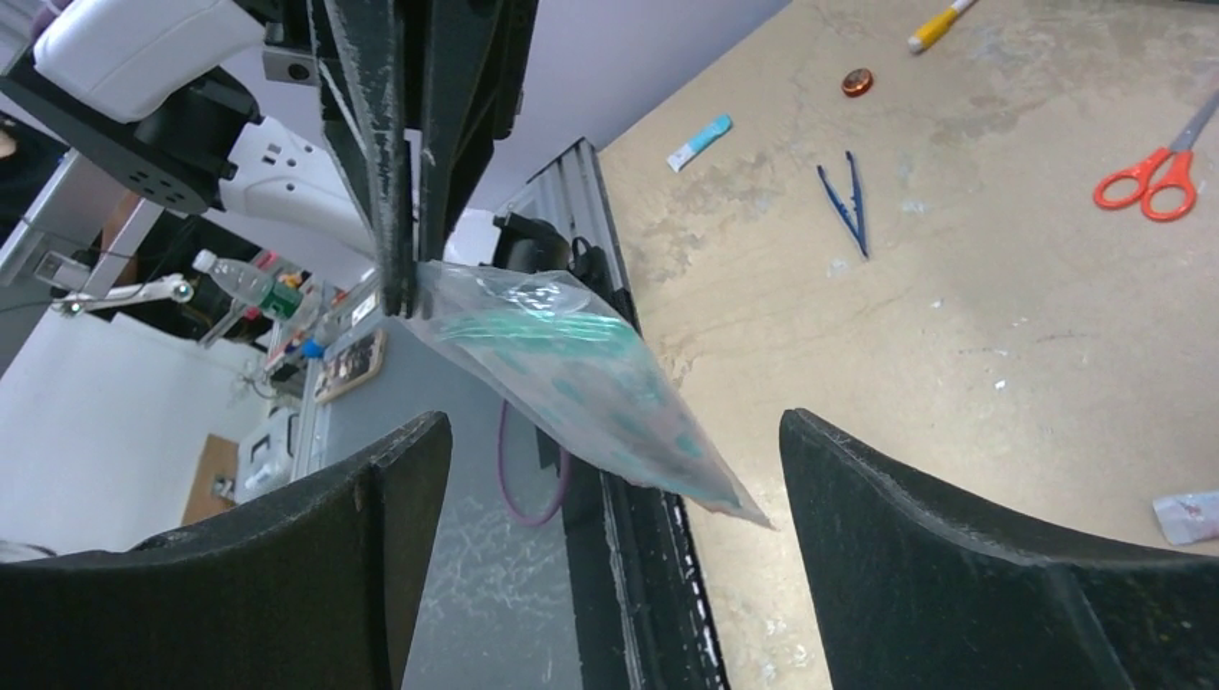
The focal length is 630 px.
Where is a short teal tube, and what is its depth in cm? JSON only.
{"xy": [700, 140], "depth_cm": 64.5}
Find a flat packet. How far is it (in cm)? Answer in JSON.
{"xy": [1186, 513], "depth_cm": 30.0}
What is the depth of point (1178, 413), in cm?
32.1
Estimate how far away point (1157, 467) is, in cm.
31.7
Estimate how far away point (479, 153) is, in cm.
20.0
